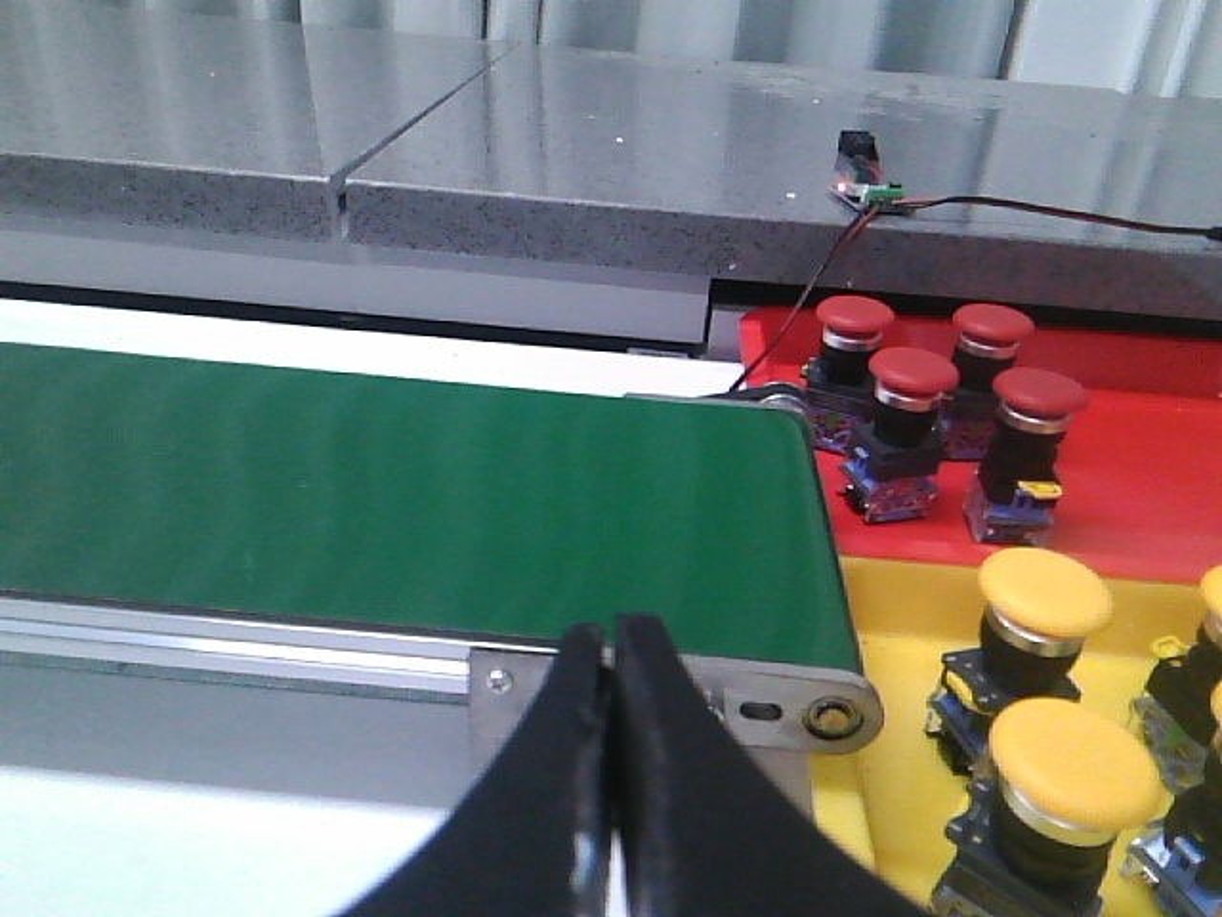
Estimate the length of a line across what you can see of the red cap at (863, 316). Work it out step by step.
Real size ≈ 3.6 cm
Opposite edges: (818, 316), (892, 316)
Size in the image = 892 - 818 = 74 px
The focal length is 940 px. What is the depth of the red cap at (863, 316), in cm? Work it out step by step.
Depth = focal length · real size / size in the image = 940 · 3.6 / 74 = 45.7 cm
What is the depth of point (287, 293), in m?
0.602
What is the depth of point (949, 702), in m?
0.313
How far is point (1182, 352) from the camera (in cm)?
55.9
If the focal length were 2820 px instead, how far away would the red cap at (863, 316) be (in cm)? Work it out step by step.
Depth = focal length · real size / size in the image = 2820 · 3.6 / 74 = 137.2 cm
